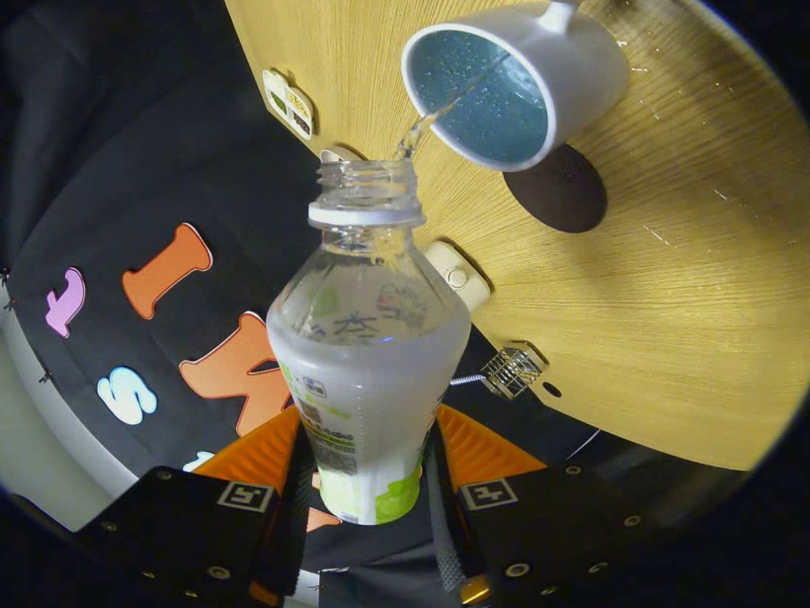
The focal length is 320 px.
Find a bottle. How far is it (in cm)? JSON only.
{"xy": [368, 366], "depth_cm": 7.5}
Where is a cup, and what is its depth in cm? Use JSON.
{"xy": [519, 74], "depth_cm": 14.9}
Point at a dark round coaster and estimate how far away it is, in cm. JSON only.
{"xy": [556, 188], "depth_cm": 21.6}
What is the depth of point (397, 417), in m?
0.08
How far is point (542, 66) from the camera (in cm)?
7.3
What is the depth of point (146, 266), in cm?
68.7
